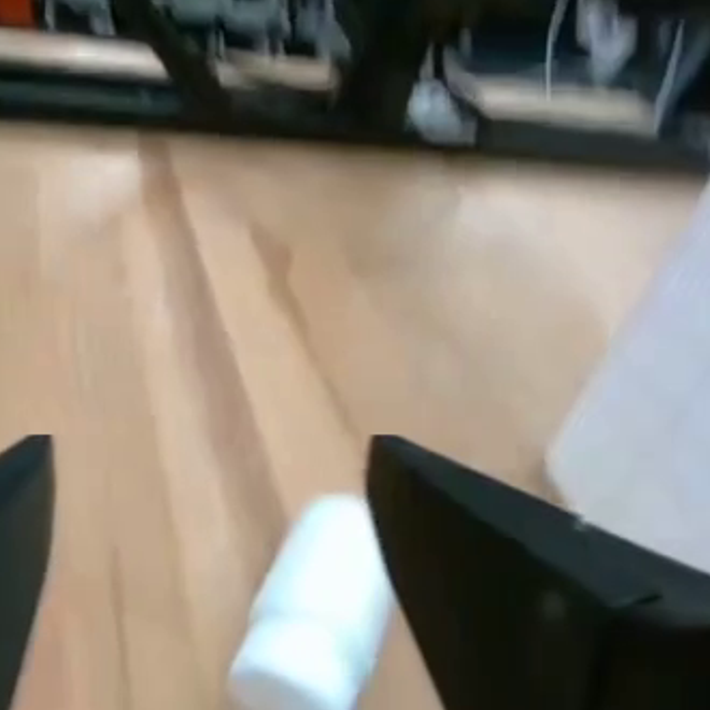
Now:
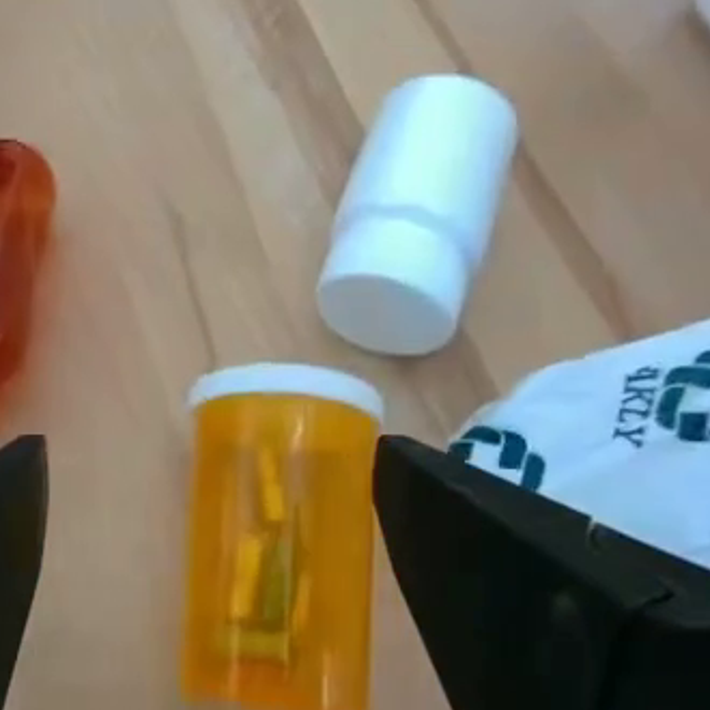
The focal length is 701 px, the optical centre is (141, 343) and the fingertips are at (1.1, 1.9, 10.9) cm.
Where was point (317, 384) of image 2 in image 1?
out of view
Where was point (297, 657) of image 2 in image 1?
out of view
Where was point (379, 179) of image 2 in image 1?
[290, 584]
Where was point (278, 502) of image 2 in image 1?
out of view
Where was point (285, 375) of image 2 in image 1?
out of view
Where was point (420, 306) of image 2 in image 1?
out of view
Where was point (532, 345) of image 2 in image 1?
out of view
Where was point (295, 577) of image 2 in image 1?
out of view
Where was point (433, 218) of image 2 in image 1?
[330, 629]
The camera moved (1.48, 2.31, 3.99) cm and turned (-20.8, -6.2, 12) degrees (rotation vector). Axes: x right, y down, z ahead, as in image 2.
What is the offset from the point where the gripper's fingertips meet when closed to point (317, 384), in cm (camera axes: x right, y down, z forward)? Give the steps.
Match in image 1: out of view, so can't triangulate
Estimated depth ≈ 14.4 cm
Right of the camera = (x − centre x) × depth / focal length = (317 − 141) × 14.4 / 701 = 3.6 cm
Down from the camera = (y − centre y) × depth / focal length = (384 − 343) × 14.4 / 701 = 0.8 cm
From the fingertips = (right, down, depth) − fingertips = (3.6, 0.8, 14.4) − (1.1, 1.9, 10.9) = (2.5, -1.1, 3.5) cm
If I closed now, would that point be between the fingertips? no
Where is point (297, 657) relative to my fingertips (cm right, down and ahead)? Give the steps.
Match in image 1: out of view, so can't triangulate
Estimated depth ≈ 13.2 cm
Right of the camera = (x − centre x) × depth / focal length = (297 − 141) × 13.2 / 701 = 2.9 cm
Down from the camera = (y − centre y) × depth / focal length = (657 − 343) × 13.2 / 701 = 5.9 cm
From the fingertips = (right, down, depth) − fingertips = (2.9, 5.9, 13.2) − (1.1, 1.9, 10.9) = (1.8, 4.0, 2.3) cm
If I closed now, would that point be between the fingertips? no
